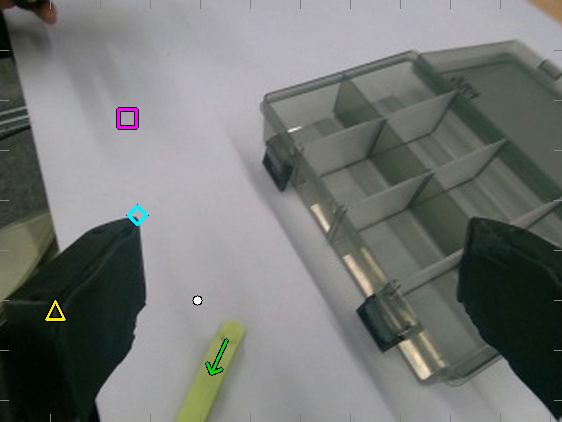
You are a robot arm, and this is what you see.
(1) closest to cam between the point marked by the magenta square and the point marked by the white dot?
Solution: The nearer one is the point marked by the white dot.
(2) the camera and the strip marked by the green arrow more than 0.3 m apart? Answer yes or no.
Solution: No
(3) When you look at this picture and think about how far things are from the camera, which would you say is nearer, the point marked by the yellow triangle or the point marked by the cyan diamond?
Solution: Looks like the point marked by the yellow triangle.
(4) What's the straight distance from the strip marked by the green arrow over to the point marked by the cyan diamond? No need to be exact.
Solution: Approximately 0.11 m.
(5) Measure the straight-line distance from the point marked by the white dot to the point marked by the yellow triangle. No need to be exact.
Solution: I get 0.17 m.
